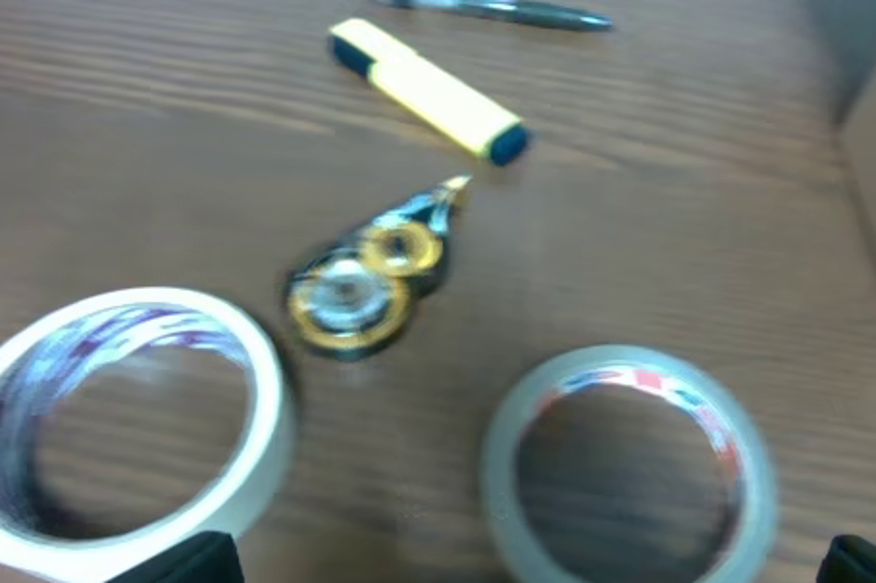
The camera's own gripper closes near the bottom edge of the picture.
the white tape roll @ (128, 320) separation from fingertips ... 0.177 meters
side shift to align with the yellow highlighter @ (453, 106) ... left: 0.032 meters
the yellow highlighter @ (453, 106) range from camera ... 0.285 meters
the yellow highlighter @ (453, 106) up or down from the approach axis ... up
